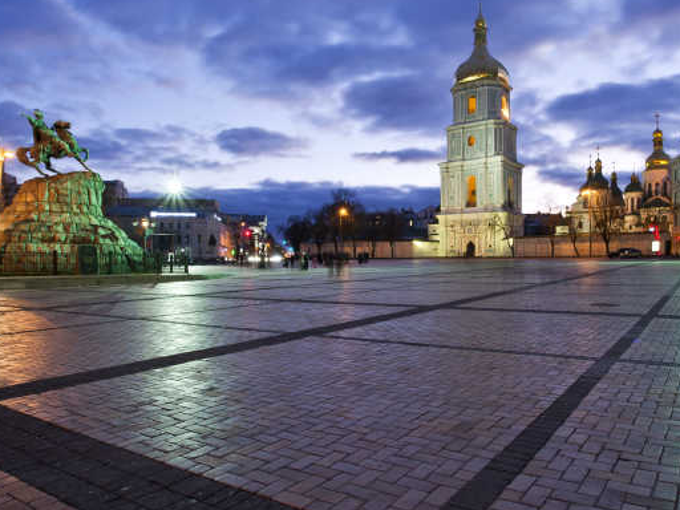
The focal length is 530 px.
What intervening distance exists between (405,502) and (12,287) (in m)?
22.3

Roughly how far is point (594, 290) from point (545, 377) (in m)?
13.0

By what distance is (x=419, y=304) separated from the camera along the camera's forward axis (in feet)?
45.6

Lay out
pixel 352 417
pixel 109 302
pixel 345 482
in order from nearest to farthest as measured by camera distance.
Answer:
pixel 345 482
pixel 352 417
pixel 109 302

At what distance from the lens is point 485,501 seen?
10.2ft

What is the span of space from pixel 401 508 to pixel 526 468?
101cm

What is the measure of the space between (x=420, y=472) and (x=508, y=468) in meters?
0.61

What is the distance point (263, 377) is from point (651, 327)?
708 centimetres

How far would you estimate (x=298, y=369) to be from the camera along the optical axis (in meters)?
6.73

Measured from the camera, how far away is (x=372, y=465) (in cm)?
372

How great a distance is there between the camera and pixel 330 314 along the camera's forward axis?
12385 millimetres

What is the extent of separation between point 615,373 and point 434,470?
11.3 ft

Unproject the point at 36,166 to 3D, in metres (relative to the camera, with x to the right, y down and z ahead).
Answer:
(-14.14, -4.14, 26.86)

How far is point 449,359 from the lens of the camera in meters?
7.03

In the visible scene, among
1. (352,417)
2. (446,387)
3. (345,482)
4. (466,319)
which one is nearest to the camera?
(345,482)

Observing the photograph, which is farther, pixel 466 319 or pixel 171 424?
pixel 466 319

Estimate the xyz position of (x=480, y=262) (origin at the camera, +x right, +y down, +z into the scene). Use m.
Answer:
(15.72, 0.86, 57.70)

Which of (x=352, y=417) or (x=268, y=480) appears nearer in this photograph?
(x=268, y=480)

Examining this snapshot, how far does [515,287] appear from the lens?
62.9 ft

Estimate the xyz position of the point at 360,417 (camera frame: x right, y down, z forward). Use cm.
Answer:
(20, 147, 477)

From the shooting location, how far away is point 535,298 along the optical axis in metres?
14.9

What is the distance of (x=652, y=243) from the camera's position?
227 ft

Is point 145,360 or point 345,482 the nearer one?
point 345,482
